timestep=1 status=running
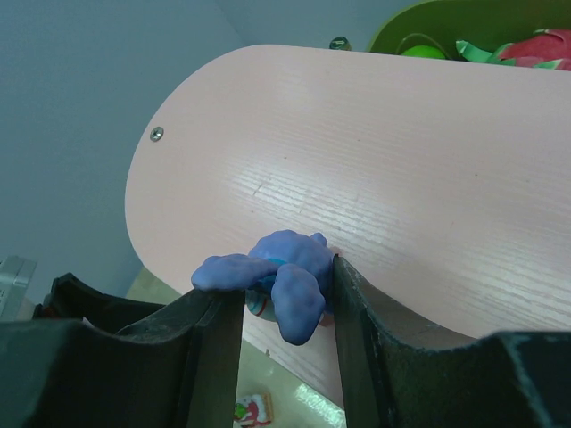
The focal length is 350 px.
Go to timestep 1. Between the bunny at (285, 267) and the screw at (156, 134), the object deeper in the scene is the screw.
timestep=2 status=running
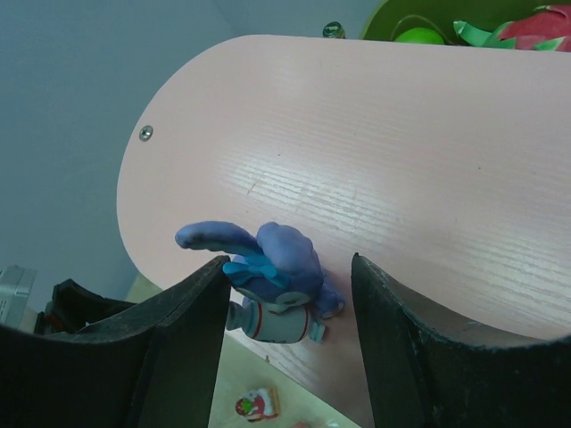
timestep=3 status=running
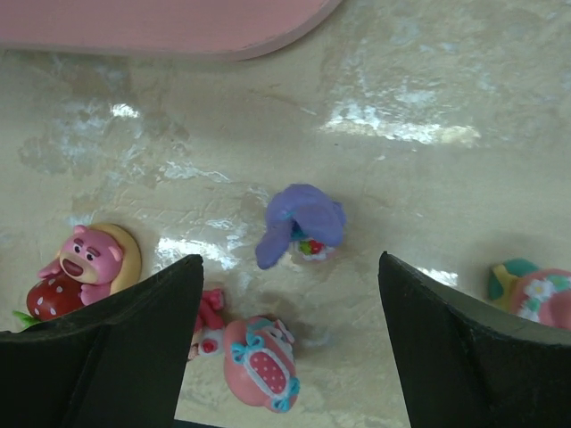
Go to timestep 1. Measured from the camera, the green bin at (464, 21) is 44.6 cm away.
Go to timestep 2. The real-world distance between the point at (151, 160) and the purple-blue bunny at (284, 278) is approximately 17.0 cm.
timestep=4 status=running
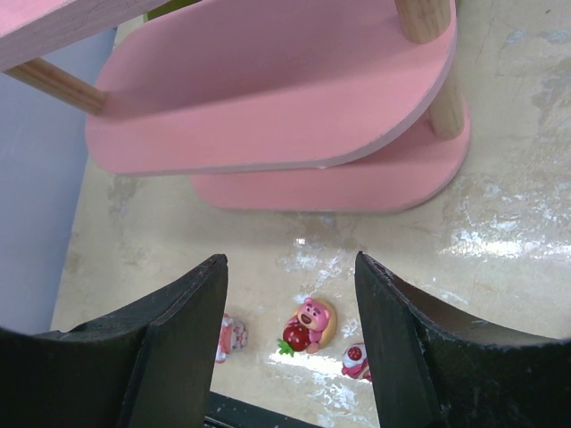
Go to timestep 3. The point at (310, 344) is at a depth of 23.6 cm.
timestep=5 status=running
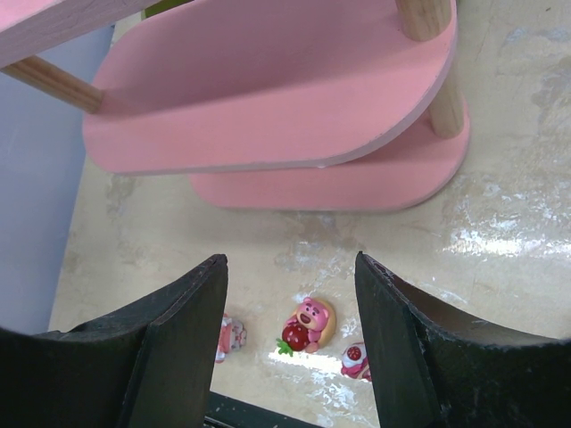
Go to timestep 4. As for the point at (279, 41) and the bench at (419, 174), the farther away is the bench at (419, 174).
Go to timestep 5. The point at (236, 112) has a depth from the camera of 29.0 cm.
